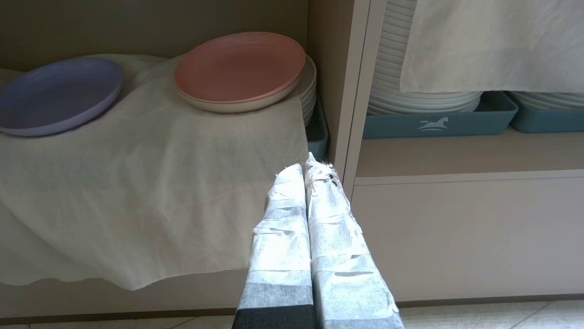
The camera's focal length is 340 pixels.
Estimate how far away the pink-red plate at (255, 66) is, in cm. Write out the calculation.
True size ≈ 19.0 cm
Opposite edges: (174, 76), (305, 60)
Size in the image = √((305 - 174)² + (76 - 60)²) = 132 px
Distance = focal length · true size / size in the image = 340 · 19.0 / 132 = 48.9 cm
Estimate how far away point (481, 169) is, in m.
0.47
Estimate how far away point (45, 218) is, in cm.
47.2
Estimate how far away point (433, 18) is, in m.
0.41
